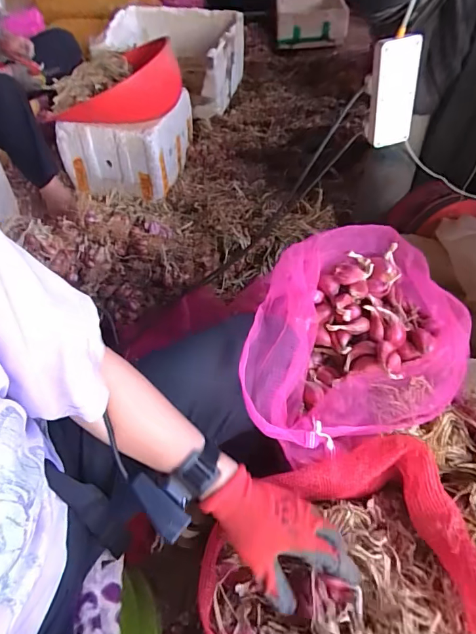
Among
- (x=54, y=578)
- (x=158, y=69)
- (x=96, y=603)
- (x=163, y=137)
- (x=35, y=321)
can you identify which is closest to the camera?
(x=35, y=321)

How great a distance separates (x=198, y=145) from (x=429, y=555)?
172.9 centimetres

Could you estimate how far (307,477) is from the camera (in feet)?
1.69

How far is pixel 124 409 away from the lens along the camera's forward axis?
427 millimetres

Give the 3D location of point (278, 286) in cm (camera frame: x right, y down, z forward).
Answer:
(6.2, -4.8, 63.0)

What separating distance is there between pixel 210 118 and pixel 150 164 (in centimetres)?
50.9

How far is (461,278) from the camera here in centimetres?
101.0

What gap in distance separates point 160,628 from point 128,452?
0.48 metres

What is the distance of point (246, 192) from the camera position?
1.60 metres

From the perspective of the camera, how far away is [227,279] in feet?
3.96

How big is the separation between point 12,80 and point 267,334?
4.214 ft

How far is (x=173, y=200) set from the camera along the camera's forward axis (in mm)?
1628

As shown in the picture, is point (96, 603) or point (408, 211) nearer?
point (96, 603)

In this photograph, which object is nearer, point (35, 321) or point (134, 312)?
point (35, 321)

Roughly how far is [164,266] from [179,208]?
1.764 ft

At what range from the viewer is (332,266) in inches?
26.26

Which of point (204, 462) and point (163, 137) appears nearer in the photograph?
point (204, 462)

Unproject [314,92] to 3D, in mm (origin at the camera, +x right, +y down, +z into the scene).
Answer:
(419, -1241, 2235)

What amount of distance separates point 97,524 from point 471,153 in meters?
1.54

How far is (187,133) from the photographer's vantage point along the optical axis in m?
1.81

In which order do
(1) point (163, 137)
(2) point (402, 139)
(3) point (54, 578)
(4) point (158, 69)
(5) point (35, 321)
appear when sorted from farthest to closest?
(1) point (163, 137), (4) point (158, 69), (2) point (402, 139), (3) point (54, 578), (5) point (35, 321)

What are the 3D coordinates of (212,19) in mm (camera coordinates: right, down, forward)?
(-116, -1330, 1779)

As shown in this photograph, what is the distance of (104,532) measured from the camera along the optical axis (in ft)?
1.51
